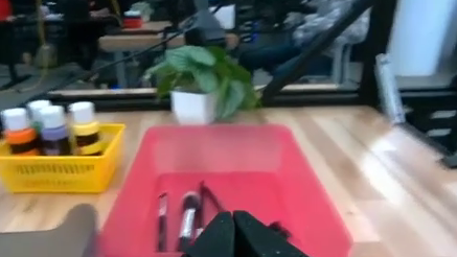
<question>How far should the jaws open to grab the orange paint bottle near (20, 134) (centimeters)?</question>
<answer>roughly 3.9cm</answer>
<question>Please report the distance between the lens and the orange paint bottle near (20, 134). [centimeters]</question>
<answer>roughly 42.4cm</answer>
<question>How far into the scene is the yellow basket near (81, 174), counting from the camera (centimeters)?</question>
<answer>roughly 42.4cm</answer>
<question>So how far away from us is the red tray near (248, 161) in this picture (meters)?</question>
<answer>roughly 0.477m</answer>
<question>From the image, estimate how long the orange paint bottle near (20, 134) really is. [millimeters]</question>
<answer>roughly 59mm</answer>
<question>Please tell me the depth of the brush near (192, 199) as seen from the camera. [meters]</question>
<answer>roughly 0.389m</answer>
